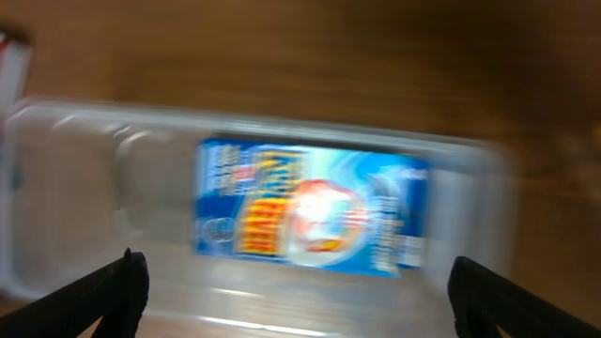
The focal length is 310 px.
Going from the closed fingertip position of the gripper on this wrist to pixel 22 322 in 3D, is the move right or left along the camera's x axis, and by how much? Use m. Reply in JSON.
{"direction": "left", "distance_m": 0.051}

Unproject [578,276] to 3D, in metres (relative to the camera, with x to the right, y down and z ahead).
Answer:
(0.258, 0.100, 0.277)

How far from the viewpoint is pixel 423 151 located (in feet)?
0.909

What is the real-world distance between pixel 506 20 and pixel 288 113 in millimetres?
208

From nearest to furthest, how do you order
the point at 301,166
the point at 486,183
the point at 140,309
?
the point at 140,309 → the point at 301,166 → the point at 486,183

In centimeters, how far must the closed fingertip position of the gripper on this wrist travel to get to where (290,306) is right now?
22.3

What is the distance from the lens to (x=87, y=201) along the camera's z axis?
0.297m

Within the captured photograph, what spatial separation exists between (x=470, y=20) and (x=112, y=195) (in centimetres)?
37.1

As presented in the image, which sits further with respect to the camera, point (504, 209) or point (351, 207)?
point (504, 209)

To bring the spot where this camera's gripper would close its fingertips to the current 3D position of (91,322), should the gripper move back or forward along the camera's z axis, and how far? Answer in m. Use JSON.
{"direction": "back", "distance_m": 0.024}

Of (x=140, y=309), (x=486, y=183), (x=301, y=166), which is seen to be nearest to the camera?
(x=140, y=309)

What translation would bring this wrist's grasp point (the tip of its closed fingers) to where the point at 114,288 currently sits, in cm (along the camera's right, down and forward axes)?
(-4.7, -0.3, -1.6)

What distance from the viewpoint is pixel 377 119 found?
27.7cm

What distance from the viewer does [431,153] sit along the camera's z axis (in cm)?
27.7

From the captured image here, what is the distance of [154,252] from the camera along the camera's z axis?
298mm

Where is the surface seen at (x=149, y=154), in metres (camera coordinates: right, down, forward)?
(-0.141, -0.013, 0.290)

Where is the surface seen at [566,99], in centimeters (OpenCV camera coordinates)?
(23.8, -6.0, 26.7)

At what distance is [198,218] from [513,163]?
0.284 meters

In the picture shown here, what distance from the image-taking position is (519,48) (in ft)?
0.874

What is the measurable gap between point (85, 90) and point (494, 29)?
38.1cm

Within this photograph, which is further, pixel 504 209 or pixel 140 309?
pixel 504 209

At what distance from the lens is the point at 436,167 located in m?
0.278

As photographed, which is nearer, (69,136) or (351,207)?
(351,207)

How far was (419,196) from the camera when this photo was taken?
0.830ft

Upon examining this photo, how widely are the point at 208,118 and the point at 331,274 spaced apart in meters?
0.188

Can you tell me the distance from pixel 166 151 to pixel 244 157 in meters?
0.089

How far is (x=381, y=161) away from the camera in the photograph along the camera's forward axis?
248 millimetres
